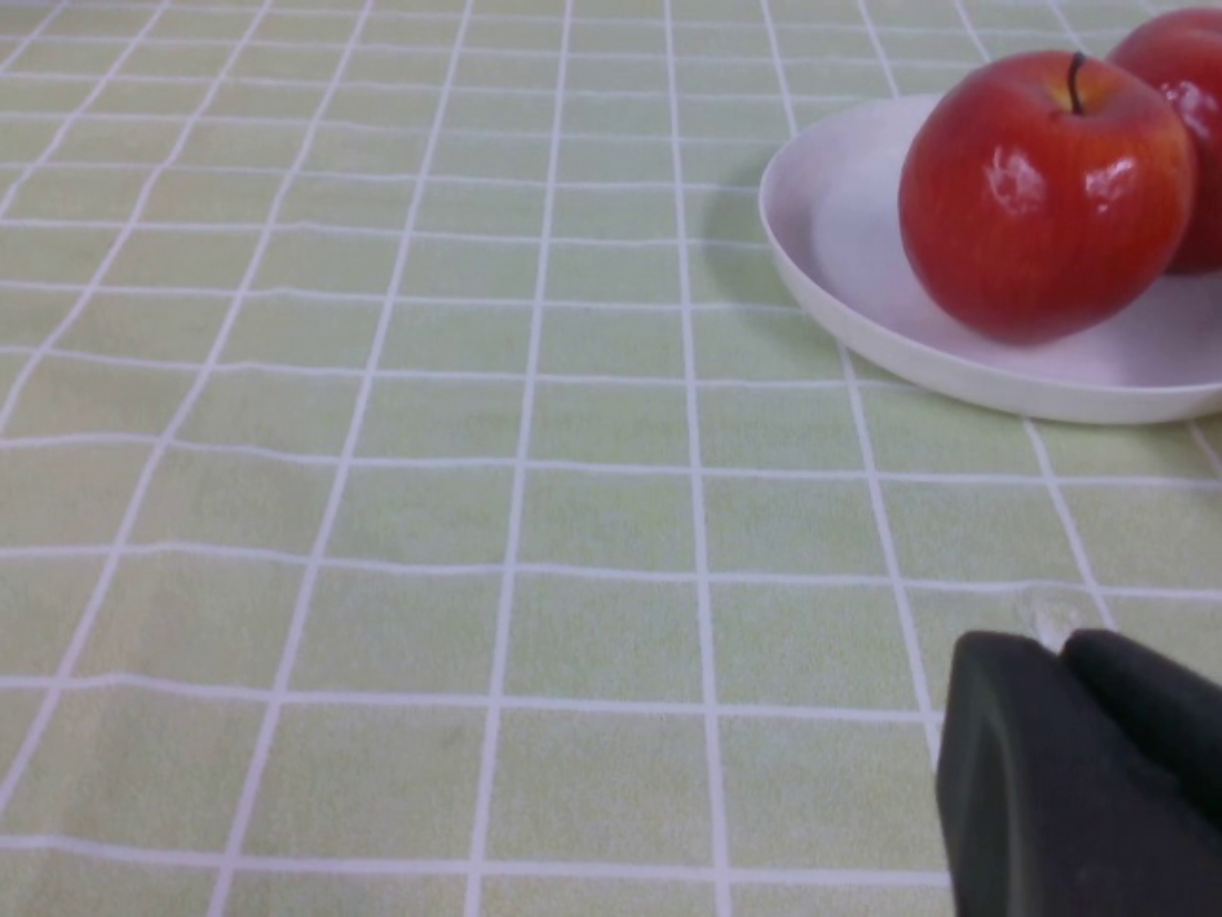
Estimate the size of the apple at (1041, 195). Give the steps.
Real size: about 7.8 cm
Endpoints: (918, 130), (1168, 263)
Size in pixels = sqrt((1168 - 918)^2 + (263 - 130)^2) = 283 px
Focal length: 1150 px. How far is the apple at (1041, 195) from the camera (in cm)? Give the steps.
Depth = focal length * real size / size in pixels = 1150 * 7.8 / 283 = 31.7 cm
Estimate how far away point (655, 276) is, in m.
0.39
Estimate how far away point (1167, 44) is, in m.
0.35
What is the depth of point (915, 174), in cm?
33.5
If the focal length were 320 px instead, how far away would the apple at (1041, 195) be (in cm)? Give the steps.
Depth = focal length * real size / size in pixels = 320 * 7.8 / 283 = 8.8 cm
